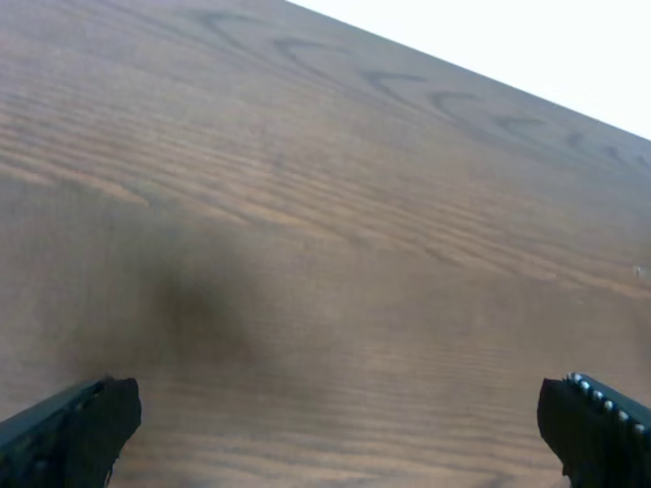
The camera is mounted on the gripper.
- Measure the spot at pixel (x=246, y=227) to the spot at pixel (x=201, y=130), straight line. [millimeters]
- approximately 102 millimeters
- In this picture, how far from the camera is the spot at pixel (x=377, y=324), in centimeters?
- approximately 34.9 centimeters
